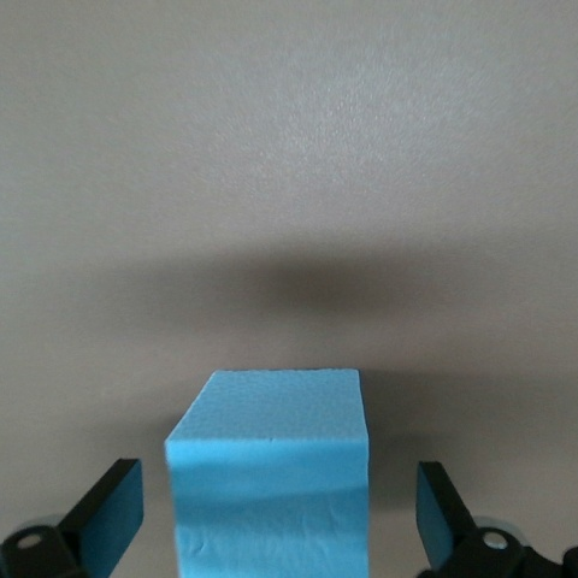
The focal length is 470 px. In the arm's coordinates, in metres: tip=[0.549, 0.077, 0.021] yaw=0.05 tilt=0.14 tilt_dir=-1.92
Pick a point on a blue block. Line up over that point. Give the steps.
Blue block: pixel (271, 483)
Going straight down, the gripper lands at: (281, 470)
Gap right in the image ≈ 0.002 m
Gap up in the image ≈ 0.019 m (measured in the arm's xy plane; from this camera angle, the point appears below the landing spot)
Image right, in the arm's axes = (cos(yaw), sin(yaw)) = (cos(0.05), sin(0.05)) = (0.999, 0.050)
Image up, in the arm's axes = (-sin(yaw), cos(yaw)) = (-0.050, 0.999)
Move = gap right · image right + gap up · image up = 0.002 · (0.999, 0.050) + 0.019 · (-0.050, 0.999) = (0.001, 0.019) m
Goal = tip + move = (0.549, 0.077) + (0.001, 0.019) = (0.550, 0.096) m
Distance to move = √(0.001² + 0.019²) = 0.019 m
Already lined up (within 0.02 m)? 0.019 < 0.02, so yes
